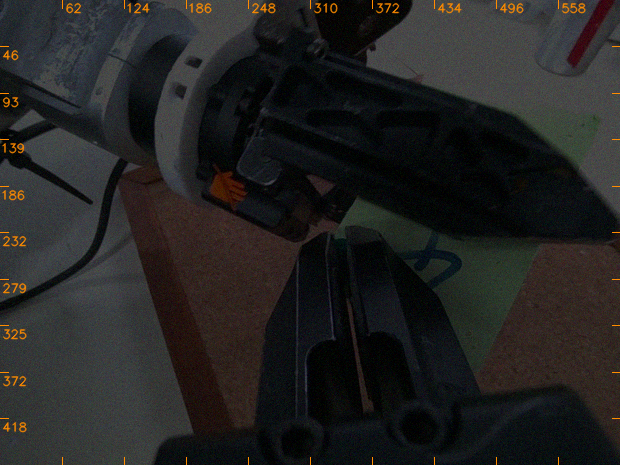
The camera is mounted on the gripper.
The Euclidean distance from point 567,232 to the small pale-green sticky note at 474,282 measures two centimetres.
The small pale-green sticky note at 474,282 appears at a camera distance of nine centimetres.
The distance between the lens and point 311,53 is nine centimetres.
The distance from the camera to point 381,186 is nine centimetres.
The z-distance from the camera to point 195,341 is twenty-two centimetres.
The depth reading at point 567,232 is eight centimetres.
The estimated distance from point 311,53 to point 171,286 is eighteen centimetres.
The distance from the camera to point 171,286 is twenty-four centimetres.
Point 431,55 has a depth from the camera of forty-three centimetres.
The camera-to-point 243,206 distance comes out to ten centimetres.
